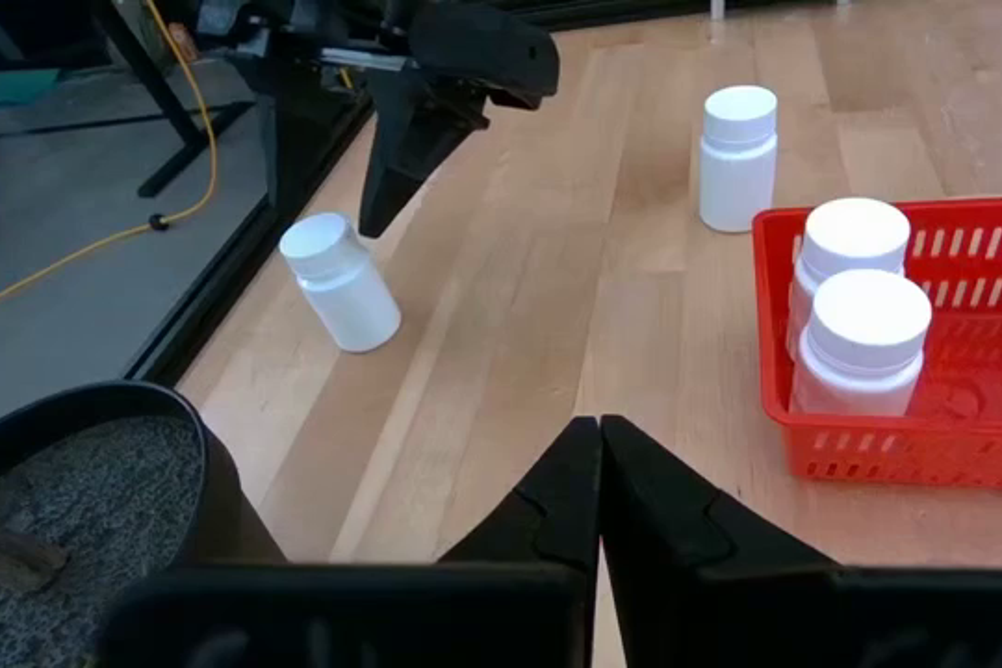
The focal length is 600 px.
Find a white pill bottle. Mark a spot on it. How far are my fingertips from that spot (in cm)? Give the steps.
Where the fingertips would meet: at (601, 444), depth ≈ 11.0 cm
White pill bottle: at (327, 258), depth ≈ 29.1 cm
Forward = object depth - fingertip depth = 29.1 - 11.0 = 18.1 cm
Right of the fingertips ≈ -11.6 cm
Down from the fingertips ≈ -5.8 cm
Distance = √(forward² + right² + down²) = √(18.1² + (-11.6)² + (-5.8)²) = 22.3 cm
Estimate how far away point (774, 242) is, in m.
0.257
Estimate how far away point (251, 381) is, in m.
0.327
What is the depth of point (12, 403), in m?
1.575
